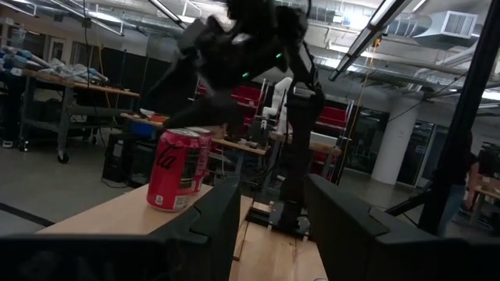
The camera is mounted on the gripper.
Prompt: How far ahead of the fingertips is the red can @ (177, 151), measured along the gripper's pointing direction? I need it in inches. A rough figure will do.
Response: 10 inches

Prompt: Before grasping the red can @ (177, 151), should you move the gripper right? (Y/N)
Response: N

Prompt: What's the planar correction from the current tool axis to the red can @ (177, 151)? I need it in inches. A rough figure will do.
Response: left by 5 inches, down by 3 inches

